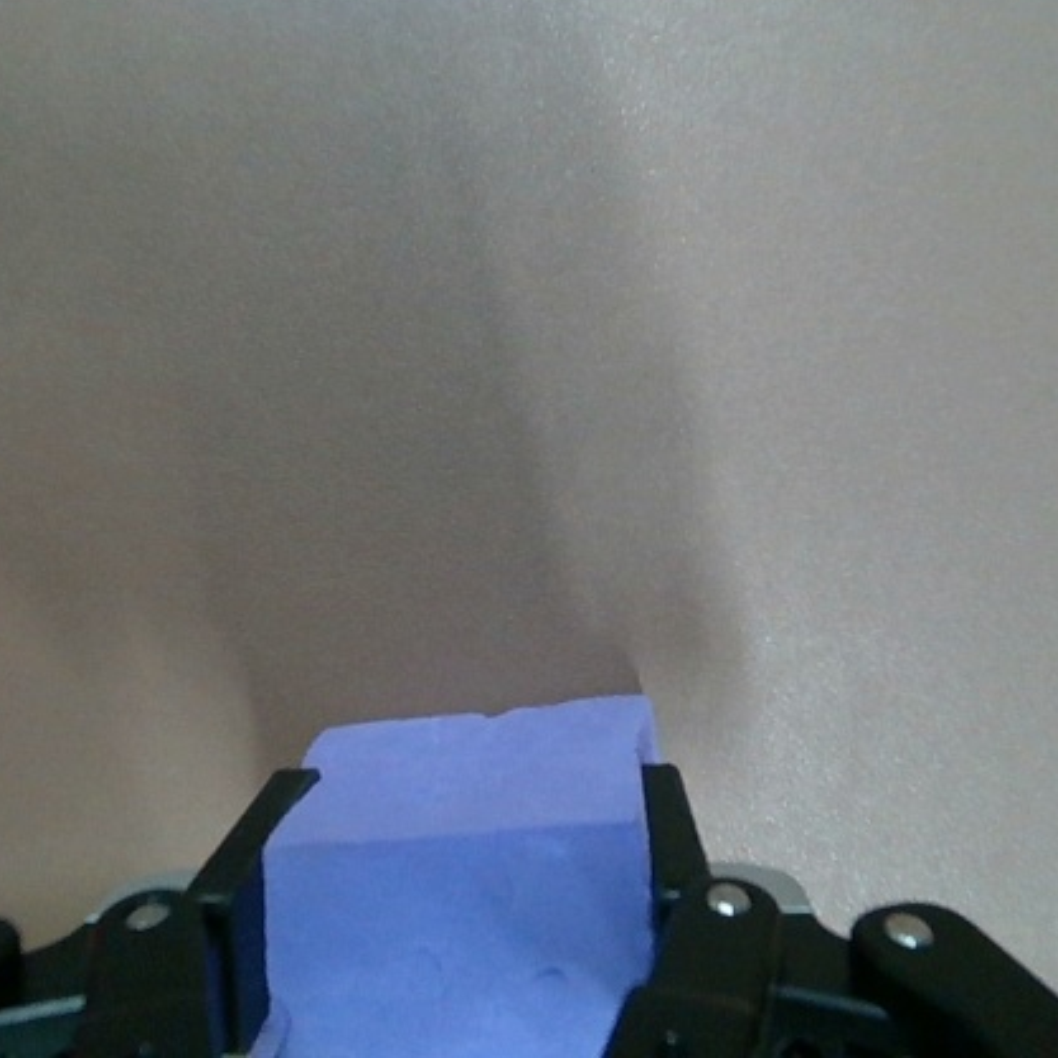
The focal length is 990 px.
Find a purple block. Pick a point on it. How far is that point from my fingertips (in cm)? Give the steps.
Where the fingertips would meet: at (474, 810), depth ≈ 16.4 cm
Purple block: at (455, 856), depth ≈ 12.1 cm
Ahead = object depth - fingertip depth = 12.1 - 16.4 = -4.3 cm
Right of the fingertips ≈ 0.0 cm
Down from the fingertips ≈ -1.0 cm
Distance = √(ahead² + right² + down²) = √((-4.3)² + 0.0² + (-1.0)²) = 4.4 cm
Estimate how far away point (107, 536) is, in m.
0.186
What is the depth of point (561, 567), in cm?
18.2
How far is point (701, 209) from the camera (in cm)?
18.2
